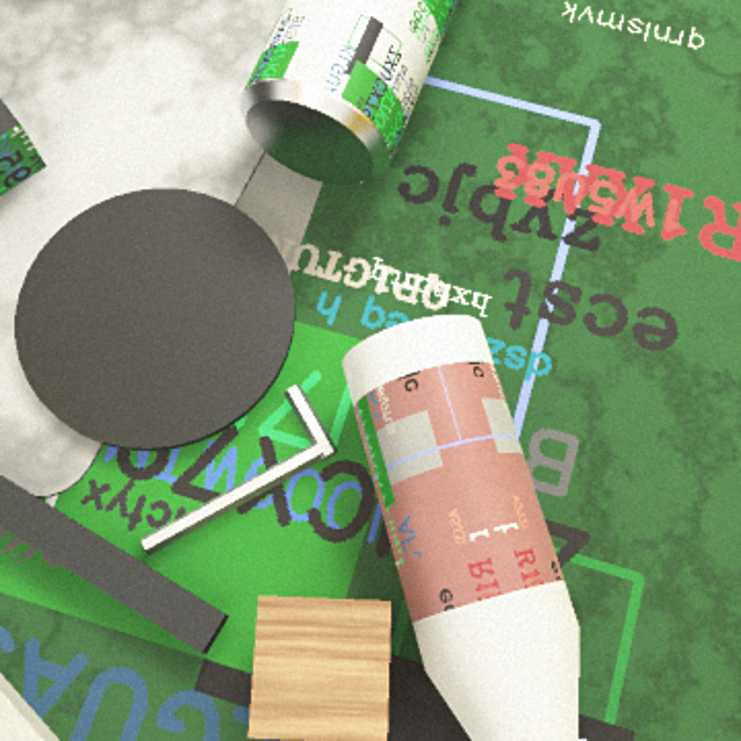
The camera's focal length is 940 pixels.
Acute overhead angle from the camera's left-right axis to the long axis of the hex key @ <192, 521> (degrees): 30°
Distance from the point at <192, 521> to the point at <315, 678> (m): 0.07 m
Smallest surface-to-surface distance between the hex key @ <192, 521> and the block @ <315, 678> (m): 0.03 m
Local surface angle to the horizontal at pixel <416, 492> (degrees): 36°
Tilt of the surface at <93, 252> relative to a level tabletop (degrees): 0°
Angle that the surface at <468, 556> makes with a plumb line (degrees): 78°
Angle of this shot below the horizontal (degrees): 72°
